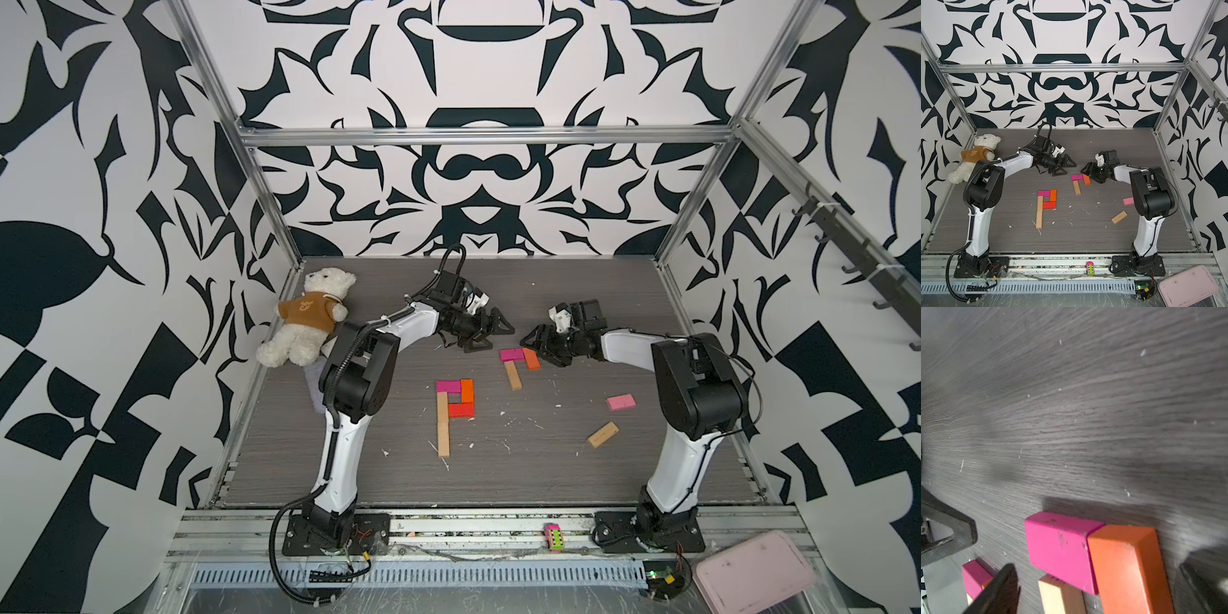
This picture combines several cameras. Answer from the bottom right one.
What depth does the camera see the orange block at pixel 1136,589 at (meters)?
Close to 0.095 m.
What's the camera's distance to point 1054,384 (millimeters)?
The depth is 134 mm.
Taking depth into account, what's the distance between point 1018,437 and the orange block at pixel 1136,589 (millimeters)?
Best guess: 120 mm.
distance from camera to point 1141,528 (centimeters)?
It's 10.3 cm away.
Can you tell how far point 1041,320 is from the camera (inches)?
5.2 in from the camera.
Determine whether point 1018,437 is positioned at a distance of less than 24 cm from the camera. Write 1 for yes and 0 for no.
1
